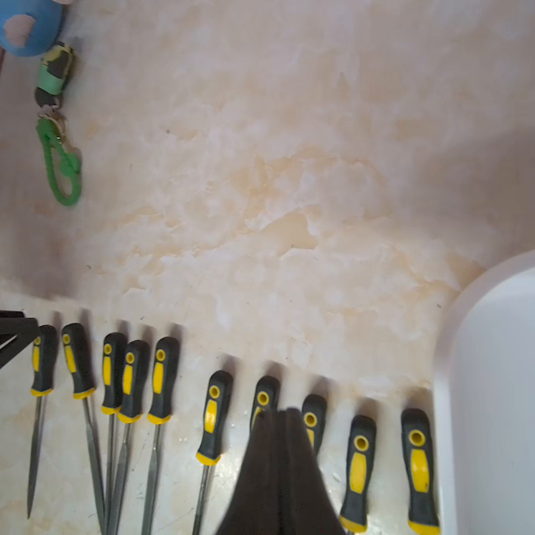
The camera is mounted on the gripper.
**camera to the green keychain at (54, 71) distance pls
In mm, please. Answer in JSON.**
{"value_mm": 289}

